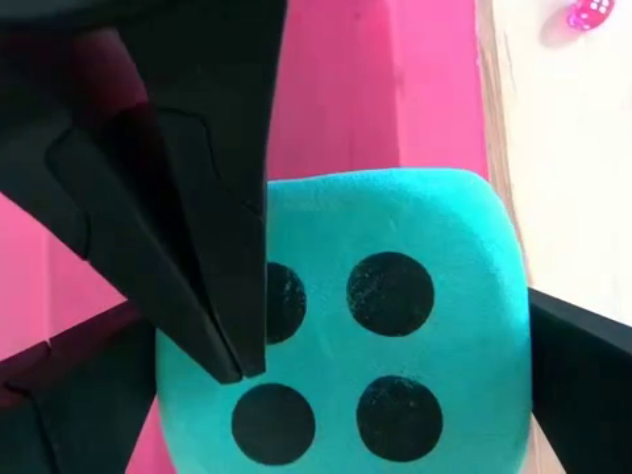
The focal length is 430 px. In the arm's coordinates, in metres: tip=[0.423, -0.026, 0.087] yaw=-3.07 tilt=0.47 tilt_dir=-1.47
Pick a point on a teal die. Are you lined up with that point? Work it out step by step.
Teal die: pixel (390, 331)
Spot straight below the gripper: (343, 308)
Gap right in the picture ≈ 0.007 m
Gap up in the picture ≈ -0.003 m
Picture right, in the arm's axes = (cos(yaw), sin(yaw)) = (cos(-3.07), sin(-3.07)) = (-0.997, -0.072)
Picture up, in the arm's axes = (-sin(yaw), cos(yaw)) = (0.072, -0.997)
Move = gap right · picture right + gap up · picture up = 0.007 · (-0.997, -0.072) + (-0.003) · (0.072, -0.997) = (-0.007, 0.002) m
New position = tip + move = (0.423, -0.026) + (-0.007, 0.002) = (0.416, -0.024) m
Length of the move = √((-0.007)² + 0.002²) = 0.007 m
Lined up (within 0.02 m)? 0.007 < 0.02, so yes
